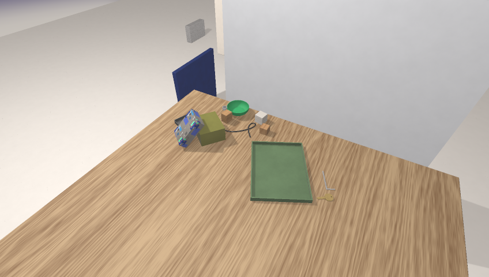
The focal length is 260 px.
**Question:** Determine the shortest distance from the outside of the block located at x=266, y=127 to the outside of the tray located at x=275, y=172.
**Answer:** 1.7 in

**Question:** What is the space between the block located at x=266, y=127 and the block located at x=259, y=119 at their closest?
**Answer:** 0.8 in

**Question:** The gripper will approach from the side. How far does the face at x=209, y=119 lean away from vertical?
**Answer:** 90°

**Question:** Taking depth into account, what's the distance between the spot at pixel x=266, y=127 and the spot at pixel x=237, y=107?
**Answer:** 7.2 in

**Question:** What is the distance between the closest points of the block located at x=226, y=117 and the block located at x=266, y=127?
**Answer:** 4.8 in

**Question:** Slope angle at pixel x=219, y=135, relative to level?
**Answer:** 90°

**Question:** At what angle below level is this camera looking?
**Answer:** 43°

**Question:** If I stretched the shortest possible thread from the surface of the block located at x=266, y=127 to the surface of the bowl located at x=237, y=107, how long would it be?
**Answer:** 3.5 in

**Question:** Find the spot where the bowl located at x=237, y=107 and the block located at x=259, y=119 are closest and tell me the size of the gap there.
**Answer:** 1.6 in

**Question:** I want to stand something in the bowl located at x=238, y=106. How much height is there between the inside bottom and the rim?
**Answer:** 0.9 in

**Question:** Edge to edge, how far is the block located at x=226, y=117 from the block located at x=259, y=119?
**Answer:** 3.3 in

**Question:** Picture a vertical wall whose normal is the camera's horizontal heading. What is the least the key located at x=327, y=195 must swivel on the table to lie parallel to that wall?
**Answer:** 4°

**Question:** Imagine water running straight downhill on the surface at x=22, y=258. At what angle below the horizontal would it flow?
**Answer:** 0°

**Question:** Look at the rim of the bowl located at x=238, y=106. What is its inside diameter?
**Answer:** 3.3 in

